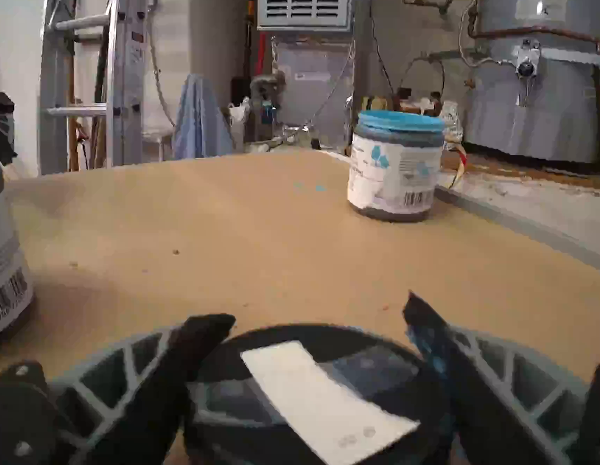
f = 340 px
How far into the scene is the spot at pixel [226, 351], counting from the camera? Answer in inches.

4.1 inches

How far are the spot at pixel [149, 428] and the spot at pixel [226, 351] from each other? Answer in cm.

3.2 centimetres

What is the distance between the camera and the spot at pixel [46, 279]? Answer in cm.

17.5 centimetres

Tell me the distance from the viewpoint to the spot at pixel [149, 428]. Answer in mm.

75 millimetres

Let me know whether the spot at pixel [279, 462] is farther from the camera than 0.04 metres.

yes

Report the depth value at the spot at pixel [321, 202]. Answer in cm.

29.8 centimetres

